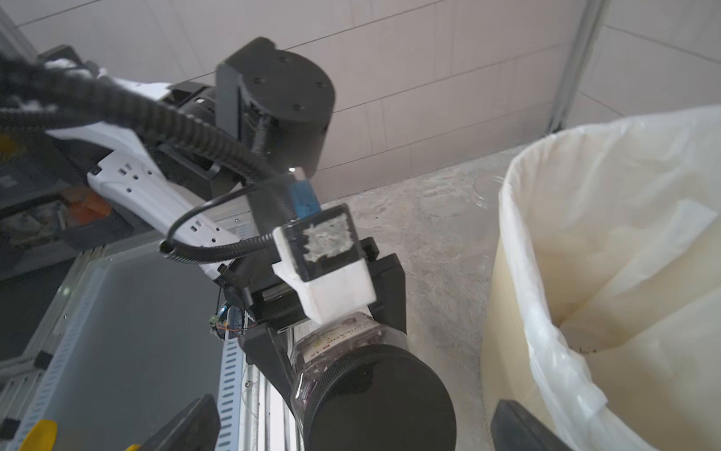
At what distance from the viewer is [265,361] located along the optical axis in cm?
18.6

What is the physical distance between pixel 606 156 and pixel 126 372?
2.489 feet

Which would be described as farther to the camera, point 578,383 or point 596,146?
point 596,146

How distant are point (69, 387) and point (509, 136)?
1.09m

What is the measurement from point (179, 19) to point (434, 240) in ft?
2.04

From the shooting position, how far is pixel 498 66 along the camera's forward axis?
661 millimetres

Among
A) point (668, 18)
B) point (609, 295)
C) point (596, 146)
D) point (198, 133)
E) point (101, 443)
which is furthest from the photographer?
point (668, 18)

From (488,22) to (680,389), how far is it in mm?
618

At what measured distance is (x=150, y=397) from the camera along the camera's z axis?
467 mm

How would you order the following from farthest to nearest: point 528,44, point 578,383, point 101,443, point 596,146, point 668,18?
point 528,44 > point 668,18 > point 101,443 > point 596,146 > point 578,383

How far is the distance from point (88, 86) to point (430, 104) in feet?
2.31

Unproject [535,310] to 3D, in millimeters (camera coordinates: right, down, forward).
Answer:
(96, 44, 157)

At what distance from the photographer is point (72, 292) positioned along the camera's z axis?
26.72 inches

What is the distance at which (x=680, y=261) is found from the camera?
276mm

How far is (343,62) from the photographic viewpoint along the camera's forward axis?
2.041ft

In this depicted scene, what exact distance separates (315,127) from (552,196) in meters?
0.23

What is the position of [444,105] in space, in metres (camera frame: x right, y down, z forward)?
(0.197, -0.258, 0.703)

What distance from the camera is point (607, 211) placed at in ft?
0.92

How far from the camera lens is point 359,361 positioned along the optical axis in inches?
5.83

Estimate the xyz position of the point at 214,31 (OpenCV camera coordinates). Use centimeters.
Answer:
(-27.8, -34.0, 56.8)

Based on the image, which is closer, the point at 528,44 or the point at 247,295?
the point at 247,295

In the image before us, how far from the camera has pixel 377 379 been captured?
0.487 feet

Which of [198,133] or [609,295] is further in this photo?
[609,295]
